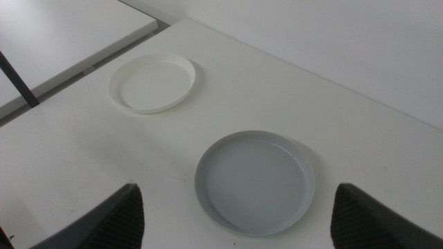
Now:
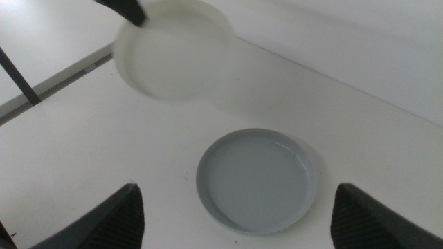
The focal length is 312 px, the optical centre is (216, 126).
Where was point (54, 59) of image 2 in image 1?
[53, 61]
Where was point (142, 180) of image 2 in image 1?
[140, 182]
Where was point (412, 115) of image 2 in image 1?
[409, 117]
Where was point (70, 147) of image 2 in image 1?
[68, 149]
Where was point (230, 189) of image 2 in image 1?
[229, 191]
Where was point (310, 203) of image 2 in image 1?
[308, 204]
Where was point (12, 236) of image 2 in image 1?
[10, 238]
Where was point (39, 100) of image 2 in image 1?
[38, 102]
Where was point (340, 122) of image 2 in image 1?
[338, 124]
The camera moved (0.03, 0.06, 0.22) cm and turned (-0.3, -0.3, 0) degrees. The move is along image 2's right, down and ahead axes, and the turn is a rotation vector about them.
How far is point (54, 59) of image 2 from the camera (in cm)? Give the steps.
In image 1: (53, 61)
Lens distortion: small
With the camera's turn undone = (53, 61) rotated by (0.3, 0.3, 0) degrees = (55, 59)
Disparity in x = 55 - 54 = 1 px, too small to triangulate
Depth by eye ≈ 75.8 cm
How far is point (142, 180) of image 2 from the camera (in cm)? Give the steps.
In image 1: (140, 182)
Lens distortion: small
With the camera's turn undone = (140, 182) rotated by (0.3, 0.3, 0) degrees = (142, 180)
Disparity in x = 142 - 142 = 0 px, too small to triangulate
Depth by eye ≈ 51.0 cm
